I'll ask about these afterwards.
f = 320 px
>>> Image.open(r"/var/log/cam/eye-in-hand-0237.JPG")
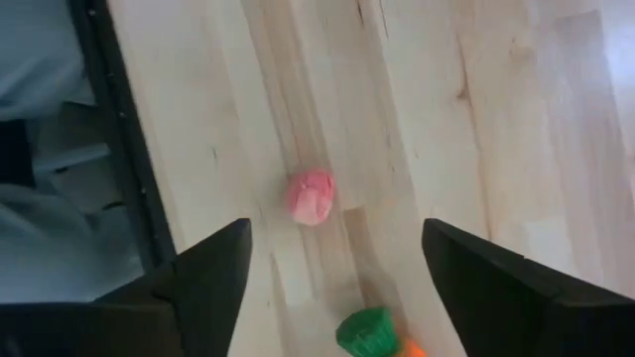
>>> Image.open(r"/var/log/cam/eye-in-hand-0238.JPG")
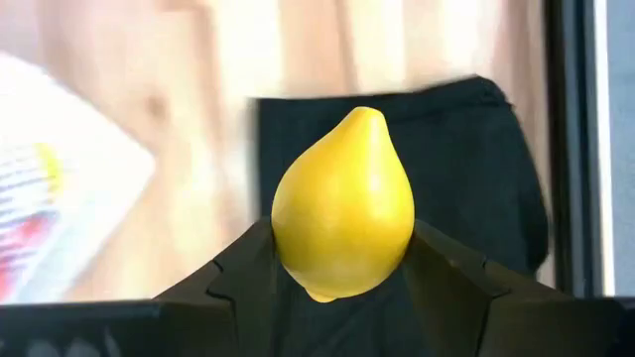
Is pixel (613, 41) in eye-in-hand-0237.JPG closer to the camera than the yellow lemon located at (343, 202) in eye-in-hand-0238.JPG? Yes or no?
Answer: no
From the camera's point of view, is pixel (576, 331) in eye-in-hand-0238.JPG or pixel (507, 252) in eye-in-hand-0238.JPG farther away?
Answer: pixel (507, 252) in eye-in-hand-0238.JPG
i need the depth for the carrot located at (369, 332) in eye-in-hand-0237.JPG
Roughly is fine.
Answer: 16 cm
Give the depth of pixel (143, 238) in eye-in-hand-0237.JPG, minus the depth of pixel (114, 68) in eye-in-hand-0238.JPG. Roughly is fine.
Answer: -5 cm
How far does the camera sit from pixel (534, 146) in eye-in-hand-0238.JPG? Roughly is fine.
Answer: 22 cm
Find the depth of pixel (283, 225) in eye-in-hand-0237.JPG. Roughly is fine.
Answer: 19 cm
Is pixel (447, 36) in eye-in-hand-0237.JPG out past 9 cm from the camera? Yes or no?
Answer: yes
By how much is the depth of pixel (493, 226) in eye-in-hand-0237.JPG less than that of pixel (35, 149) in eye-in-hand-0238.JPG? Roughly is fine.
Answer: 4 cm
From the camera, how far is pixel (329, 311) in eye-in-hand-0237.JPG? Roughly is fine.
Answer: 20 cm
